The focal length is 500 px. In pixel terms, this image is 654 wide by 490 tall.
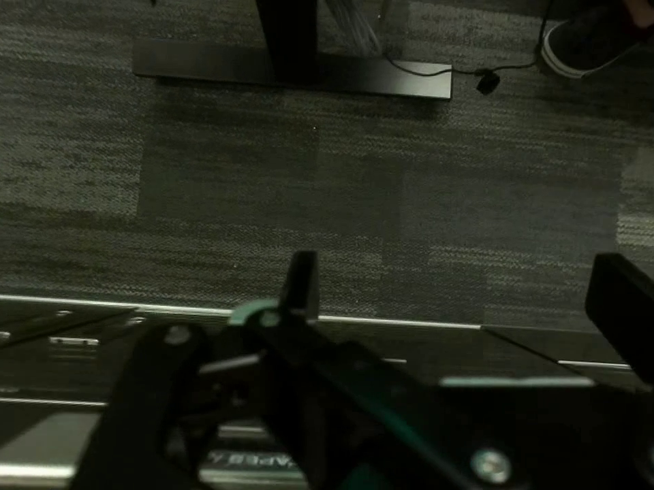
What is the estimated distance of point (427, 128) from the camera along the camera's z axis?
1113 mm

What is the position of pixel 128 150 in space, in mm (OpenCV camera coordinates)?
(-426, -204, 1118)

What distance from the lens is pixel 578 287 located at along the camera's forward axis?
1076mm

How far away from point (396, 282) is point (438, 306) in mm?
107

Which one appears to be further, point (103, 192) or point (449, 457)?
point (103, 192)

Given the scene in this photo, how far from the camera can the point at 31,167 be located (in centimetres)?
111.9

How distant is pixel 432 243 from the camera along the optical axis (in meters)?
1.091

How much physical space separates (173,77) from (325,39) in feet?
1.105

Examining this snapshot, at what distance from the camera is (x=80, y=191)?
111.2 cm

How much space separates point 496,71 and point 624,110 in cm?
30.9

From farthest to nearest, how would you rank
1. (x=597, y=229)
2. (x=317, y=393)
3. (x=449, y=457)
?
(x=597, y=229), (x=317, y=393), (x=449, y=457)

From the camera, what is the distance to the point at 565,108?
111.0 cm

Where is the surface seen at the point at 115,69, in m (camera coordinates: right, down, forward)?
(-0.459, -0.383, 1.133)

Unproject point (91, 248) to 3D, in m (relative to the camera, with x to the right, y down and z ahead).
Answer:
(-0.495, 0.007, 1.100)

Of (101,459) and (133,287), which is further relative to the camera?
(133,287)

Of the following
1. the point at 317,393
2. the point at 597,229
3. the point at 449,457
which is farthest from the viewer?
the point at 597,229

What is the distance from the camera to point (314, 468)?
0.099 metres

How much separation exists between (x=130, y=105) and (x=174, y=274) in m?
0.384

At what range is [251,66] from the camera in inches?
42.74

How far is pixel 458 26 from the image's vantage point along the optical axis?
1.133 meters

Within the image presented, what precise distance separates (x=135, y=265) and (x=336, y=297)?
432 mm

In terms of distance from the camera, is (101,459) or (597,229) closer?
(101,459)

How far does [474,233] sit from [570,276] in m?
0.236
